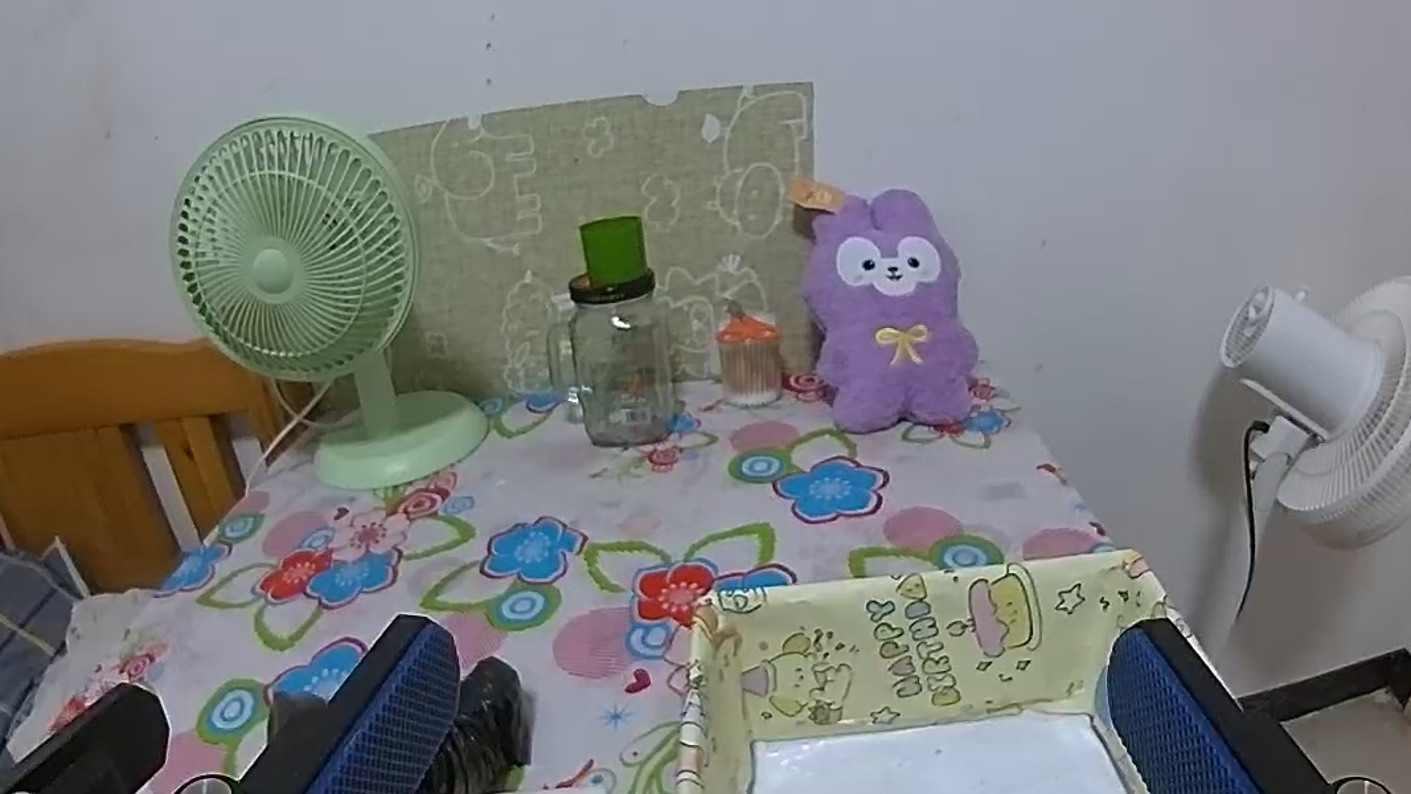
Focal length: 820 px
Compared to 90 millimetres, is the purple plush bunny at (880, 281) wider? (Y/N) Y
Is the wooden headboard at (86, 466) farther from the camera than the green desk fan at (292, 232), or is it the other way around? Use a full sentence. Comparing the green desk fan at (292, 232) and the wooden headboard at (86, 466), the more distant object is the wooden headboard.
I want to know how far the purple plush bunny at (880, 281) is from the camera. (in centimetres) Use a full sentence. The purple plush bunny at (880, 281) sits 68.0 centimetres from the camera.
